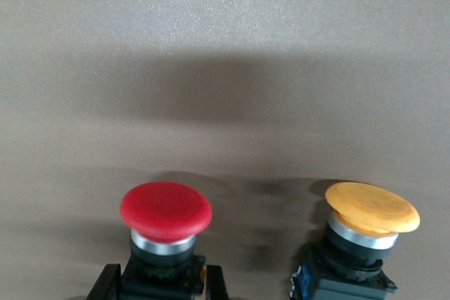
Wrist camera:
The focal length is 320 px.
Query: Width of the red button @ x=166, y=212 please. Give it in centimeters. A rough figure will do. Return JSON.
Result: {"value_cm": 4}
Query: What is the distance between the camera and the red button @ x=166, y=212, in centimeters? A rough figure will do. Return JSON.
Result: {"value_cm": 13}
